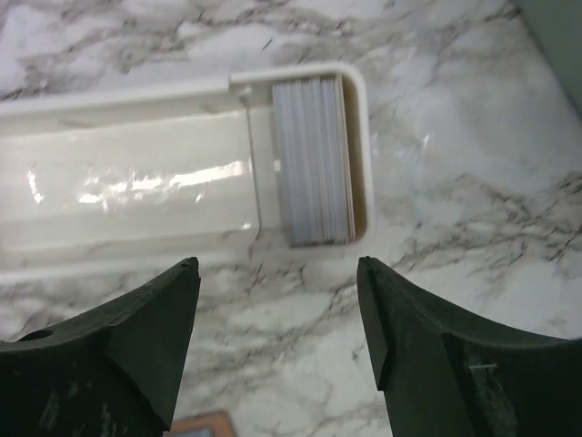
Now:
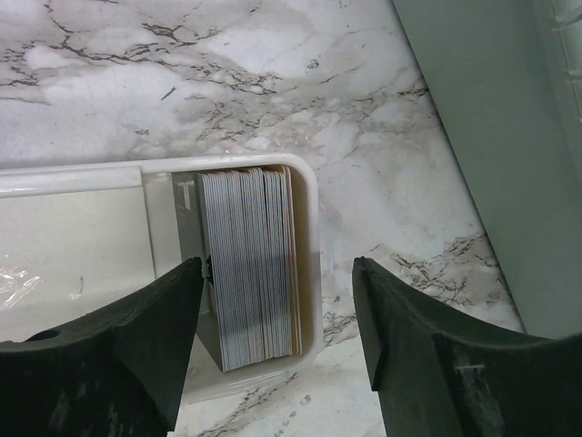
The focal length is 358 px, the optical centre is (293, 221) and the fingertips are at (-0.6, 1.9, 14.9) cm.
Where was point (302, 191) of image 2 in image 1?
[354, 99]
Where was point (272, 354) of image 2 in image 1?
[331, 237]
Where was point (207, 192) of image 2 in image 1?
[276, 100]
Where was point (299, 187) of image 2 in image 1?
[351, 94]
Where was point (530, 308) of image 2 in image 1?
out of view
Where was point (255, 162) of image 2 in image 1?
[313, 71]
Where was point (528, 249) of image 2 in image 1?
out of view
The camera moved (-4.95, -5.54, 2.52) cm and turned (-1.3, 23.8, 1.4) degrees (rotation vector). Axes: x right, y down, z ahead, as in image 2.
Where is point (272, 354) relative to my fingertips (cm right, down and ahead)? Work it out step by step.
In image 1: (331, 237)
Lens distortion: small
With the camera's turn undone = (331, 237) rotated by (1.3, -23.8, -1.4) degrees = (179, 230)
Disparity in y = 230 - 354 = -124 px
Pixels from centre = 230 - 221 = 9 px
Depth = (focal length × move down - pixels from centre × move ahead) / disparity = (358 × (-5.54) - 9 × 2.52) / (-124) = (-1983.32 - 22.68) / (-124) = -2006 / (-124) = 16.2 cm
Right of the camera = (x - centre x) × depth / focal length = (272 - 293) × 16.2 / 358 = -1.0 cm
Down from the camera = (y - centre y) × depth / focal length = (354 - 221) × 16.2 / 358 = 6.0 cm
Offset = (right, down, depth) - fingertips = (-1.0, 6.0, 16.2) - (-0.6, 1.9, 14.9) = (-0.4, 4.1, 1.3) cm
If I closed now, would that point be between the fingertips? no
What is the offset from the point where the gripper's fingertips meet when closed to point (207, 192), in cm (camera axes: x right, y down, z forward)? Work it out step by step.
In image 1: (276, 100)
Lens distortion: small
With the camera's turn undone = (276, 100) rotated by (1.3, -23.8, -1.4) degrees = (110, 78)
Disparity in y = 78 - 192 = -114 px
Pixels from centre = 78 - 221 = -143 px
Depth = (focal length × move down - pixels from centre × move ahead) / disparity = (358 × (-5.54) - (-143) × 2.52) / (-114) = (-1983.32 - (-360.36)) / (-114) = -1622.96 / (-114) = 14.2 cm
Right of the camera = (x - centre x) × depth / focal length = (207 - 293) × 14.2 / 358 = -3.4 cm
Down from the camera = (y - centre y) × depth / focal length = (192 - 221) × 14.2 / 358 = -1.2 cm
Offset = (right, down, depth) - fingertips = (-3.4, -1.2, 14.2) - (-0.6, 1.9, 14.9) = (-2.8, -3.1, -0.7) cm
If I closed now, would that point be between the fingertips? no
